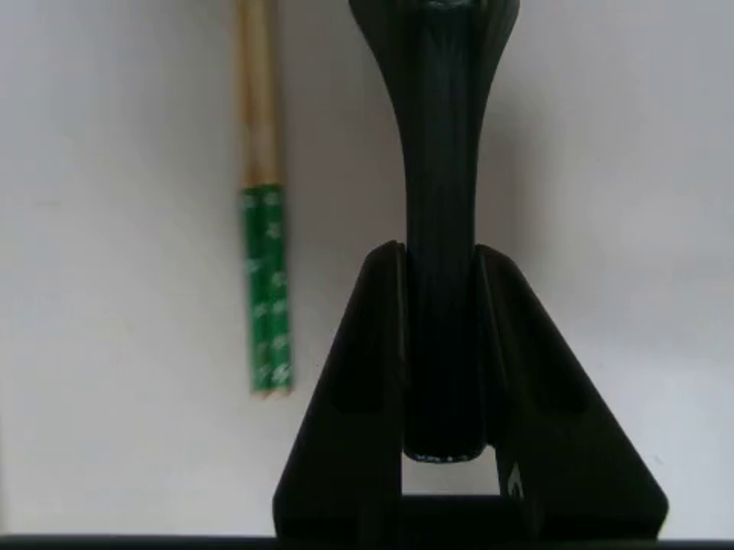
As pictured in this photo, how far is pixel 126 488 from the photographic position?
200 millimetres

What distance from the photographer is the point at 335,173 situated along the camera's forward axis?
181 mm

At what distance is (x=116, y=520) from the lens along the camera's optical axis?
7.92 inches

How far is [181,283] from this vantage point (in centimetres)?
19.0

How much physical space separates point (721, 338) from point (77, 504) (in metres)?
0.253

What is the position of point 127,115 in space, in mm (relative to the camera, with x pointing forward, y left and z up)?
(186, 86, 58)

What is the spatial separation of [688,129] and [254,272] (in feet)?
0.535

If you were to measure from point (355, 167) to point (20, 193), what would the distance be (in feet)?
0.400

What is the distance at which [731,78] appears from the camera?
166 millimetres

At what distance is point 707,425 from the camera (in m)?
0.177

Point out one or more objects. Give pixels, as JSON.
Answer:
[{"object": "spoon", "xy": [442, 184]}]

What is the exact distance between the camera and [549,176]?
0.574 ft

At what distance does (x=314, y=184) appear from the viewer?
18.2 cm

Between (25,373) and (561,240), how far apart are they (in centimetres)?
20.6

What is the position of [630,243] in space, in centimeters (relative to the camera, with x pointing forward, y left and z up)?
(17.5, -9.6, 1.1)
